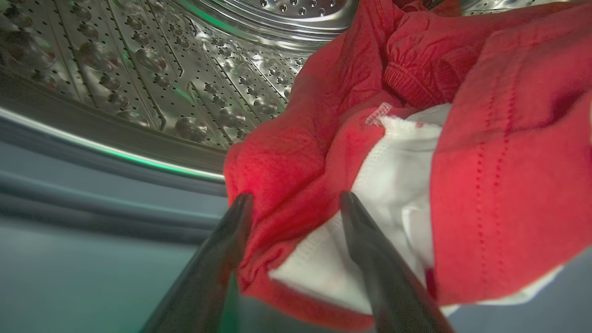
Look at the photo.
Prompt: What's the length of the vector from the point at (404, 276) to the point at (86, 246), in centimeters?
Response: 11cm

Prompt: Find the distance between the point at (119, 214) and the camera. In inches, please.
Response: 4in

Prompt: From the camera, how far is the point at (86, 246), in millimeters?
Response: 82mm

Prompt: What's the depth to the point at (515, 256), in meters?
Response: 0.07m

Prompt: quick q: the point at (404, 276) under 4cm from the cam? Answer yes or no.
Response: no

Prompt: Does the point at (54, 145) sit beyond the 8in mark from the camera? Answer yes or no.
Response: no

